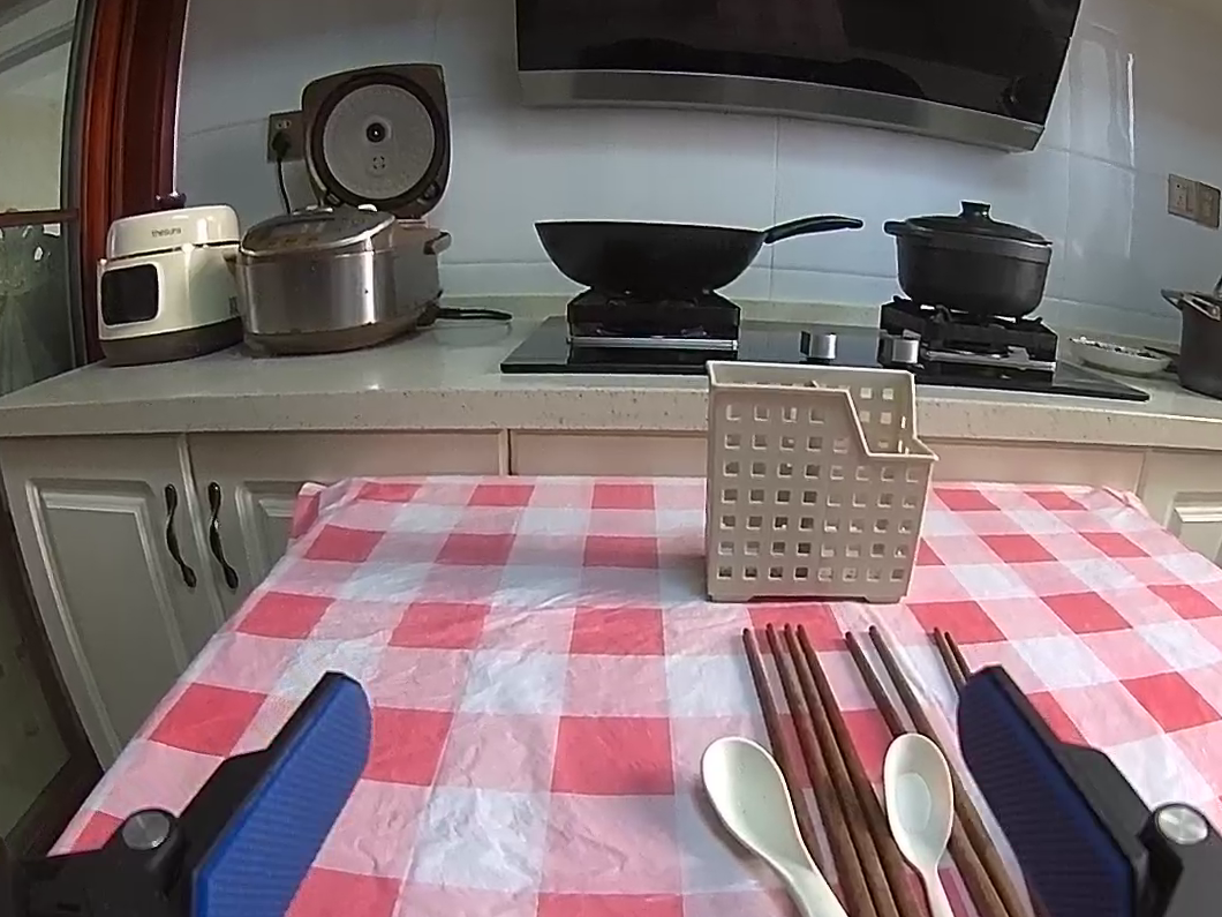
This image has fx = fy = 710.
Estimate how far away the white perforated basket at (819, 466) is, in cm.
45.9
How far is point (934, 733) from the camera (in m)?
0.332
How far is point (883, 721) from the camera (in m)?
0.349
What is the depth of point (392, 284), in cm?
87.9
